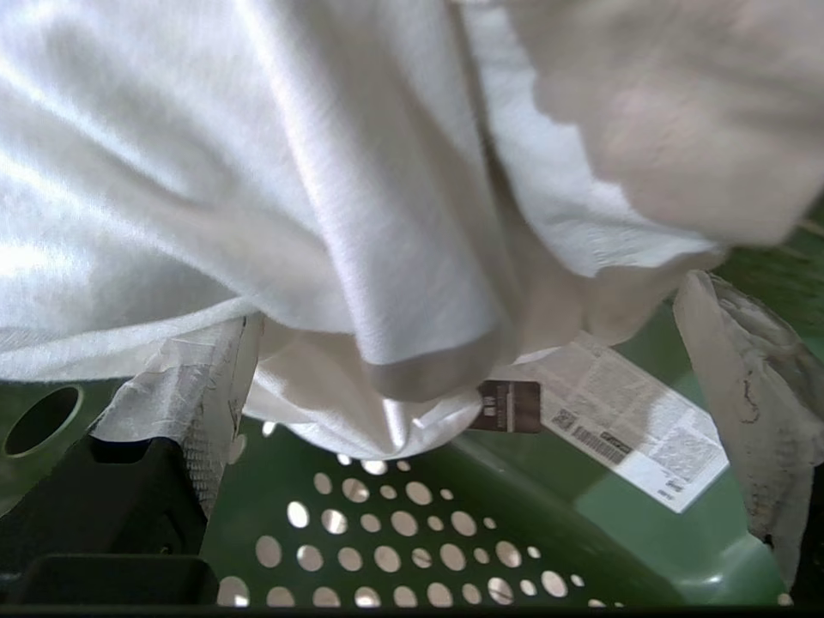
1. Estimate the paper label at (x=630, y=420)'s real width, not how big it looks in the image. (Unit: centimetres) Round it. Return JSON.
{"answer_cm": 7}
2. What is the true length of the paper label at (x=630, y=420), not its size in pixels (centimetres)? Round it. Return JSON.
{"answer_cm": 14}
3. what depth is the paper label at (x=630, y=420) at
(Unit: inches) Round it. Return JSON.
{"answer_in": 14}
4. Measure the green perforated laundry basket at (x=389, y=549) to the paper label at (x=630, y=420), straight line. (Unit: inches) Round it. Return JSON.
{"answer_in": 7}
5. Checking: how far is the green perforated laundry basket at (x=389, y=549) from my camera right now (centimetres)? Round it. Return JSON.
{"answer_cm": 31}
